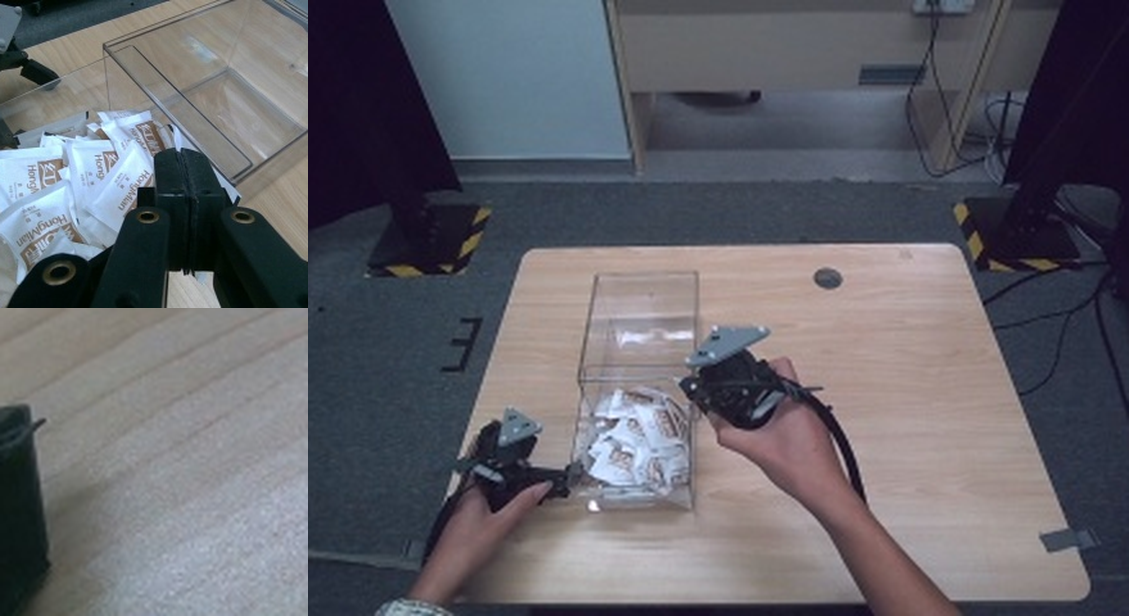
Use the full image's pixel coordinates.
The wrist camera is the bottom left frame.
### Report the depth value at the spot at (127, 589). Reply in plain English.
Measured from the camera, the spot at (127, 589) is 0.106 m away.

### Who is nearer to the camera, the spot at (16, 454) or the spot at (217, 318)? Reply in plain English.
Of the spot at (16, 454) and the spot at (217, 318), the camera is closer to the spot at (16, 454).

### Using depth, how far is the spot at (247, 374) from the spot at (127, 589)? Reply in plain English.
The spot at (247, 374) and the spot at (127, 589) sit about 0.040 m from each other.

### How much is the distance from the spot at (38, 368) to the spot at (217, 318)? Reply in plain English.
The distance of the spot at (38, 368) from the spot at (217, 318) is about 0.032 m.

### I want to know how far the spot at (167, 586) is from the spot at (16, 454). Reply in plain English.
The estimated distance from the spot at (16, 454) to the spot at (167, 586) is 0.035 m.

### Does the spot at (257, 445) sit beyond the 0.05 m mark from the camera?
Yes.

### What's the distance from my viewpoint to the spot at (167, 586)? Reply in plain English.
Relative to the camera, the spot at (167, 586) sits at a depth of 0.105 m.

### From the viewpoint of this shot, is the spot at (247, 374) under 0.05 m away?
No.

